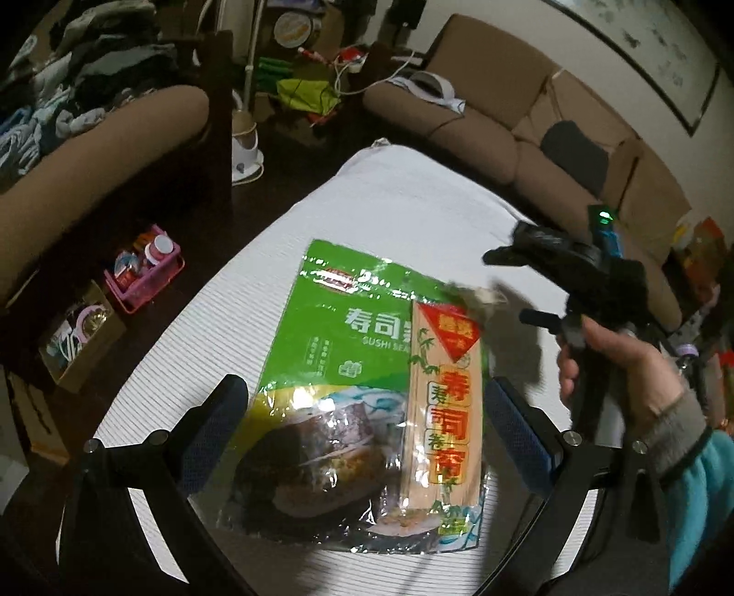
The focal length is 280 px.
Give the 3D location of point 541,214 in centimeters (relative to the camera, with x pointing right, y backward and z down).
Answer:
(62.0, -83.0, -29.0)

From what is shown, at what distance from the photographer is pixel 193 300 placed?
228 mm

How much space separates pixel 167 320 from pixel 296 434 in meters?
0.572

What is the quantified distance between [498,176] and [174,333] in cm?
97.4

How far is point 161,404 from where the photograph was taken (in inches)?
6.70

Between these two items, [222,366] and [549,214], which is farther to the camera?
[549,214]

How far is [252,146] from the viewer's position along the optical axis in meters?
0.908

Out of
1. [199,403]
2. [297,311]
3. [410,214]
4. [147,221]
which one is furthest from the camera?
[147,221]

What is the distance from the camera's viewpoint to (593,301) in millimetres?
170

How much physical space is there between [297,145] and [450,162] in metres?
0.712

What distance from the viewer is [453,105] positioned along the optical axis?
85.1 cm

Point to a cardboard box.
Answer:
[78, 339]

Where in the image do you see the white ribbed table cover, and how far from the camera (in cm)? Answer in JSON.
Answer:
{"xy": [413, 197], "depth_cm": 40.6}

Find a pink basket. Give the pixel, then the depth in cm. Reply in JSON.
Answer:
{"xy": [147, 271], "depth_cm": 52.9}

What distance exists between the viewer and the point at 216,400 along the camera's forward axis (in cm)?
8.4

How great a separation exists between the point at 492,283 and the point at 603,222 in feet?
0.607

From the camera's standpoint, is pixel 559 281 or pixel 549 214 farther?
pixel 549 214

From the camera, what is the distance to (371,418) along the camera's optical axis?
21.3cm

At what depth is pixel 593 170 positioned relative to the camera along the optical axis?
2.968 ft

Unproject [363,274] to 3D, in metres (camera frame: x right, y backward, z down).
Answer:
(-0.002, -0.288, -0.022)
